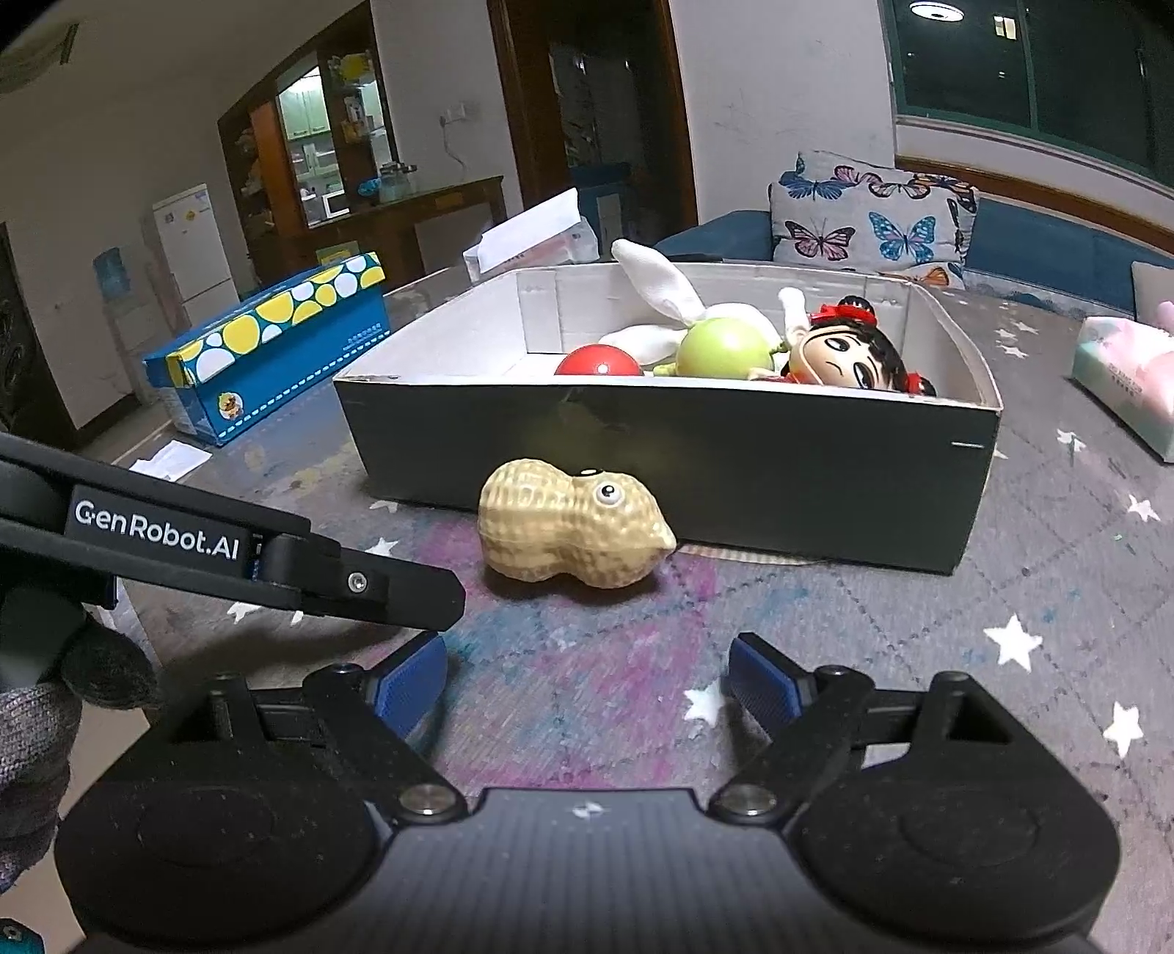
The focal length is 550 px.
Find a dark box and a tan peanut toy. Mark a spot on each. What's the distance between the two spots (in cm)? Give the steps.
Dark box: at (698, 470), depth ≈ 19.5 cm
Tan peanut toy: at (573, 531), depth ≈ 18.7 cm
Difference across the image ≈ 5.0 cm
Depth difference = 19.5 − 18.7 = 0.8 cm
Distance = √(difference across the image² + depth difference²) = √(5.0² + 0.8²) = 5.1 cm
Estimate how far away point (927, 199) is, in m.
1.184
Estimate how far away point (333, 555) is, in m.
0.124
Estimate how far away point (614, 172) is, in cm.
313.1
